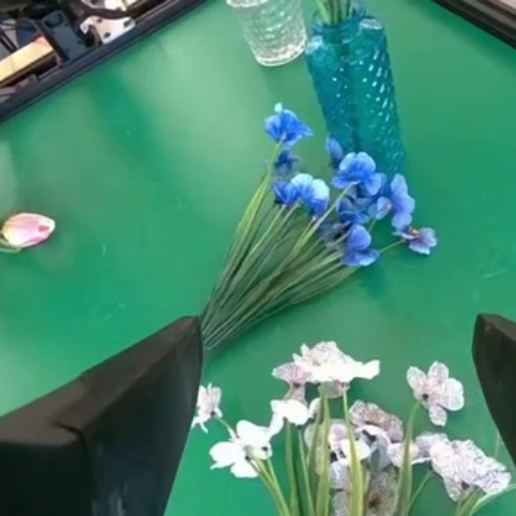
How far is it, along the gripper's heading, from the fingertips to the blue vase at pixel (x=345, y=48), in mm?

226 mm

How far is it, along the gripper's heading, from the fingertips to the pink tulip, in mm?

350 mm

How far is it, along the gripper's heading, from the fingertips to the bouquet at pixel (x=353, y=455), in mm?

112 mm

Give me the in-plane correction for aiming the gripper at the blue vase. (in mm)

right: 24 mm, then up: 75 mm

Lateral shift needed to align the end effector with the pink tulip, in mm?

left: 269 mm

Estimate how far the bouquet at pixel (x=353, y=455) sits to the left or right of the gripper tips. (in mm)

right: 24 mm

